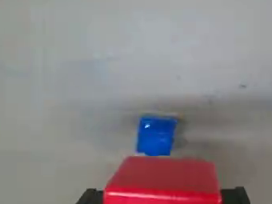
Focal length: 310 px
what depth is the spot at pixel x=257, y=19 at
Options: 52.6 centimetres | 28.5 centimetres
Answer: 28.5 centimetres
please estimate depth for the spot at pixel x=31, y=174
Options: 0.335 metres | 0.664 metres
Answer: 0.335 metres
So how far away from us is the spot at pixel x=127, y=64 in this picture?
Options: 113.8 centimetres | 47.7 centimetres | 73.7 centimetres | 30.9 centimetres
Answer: 30.9 centimetres
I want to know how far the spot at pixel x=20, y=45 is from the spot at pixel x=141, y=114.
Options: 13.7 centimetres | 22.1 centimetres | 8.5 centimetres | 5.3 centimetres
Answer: 13.7 centimetres
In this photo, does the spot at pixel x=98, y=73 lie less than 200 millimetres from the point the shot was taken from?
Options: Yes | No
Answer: No
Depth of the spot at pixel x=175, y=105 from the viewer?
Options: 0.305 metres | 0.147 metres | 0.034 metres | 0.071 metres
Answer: 0.305 metres
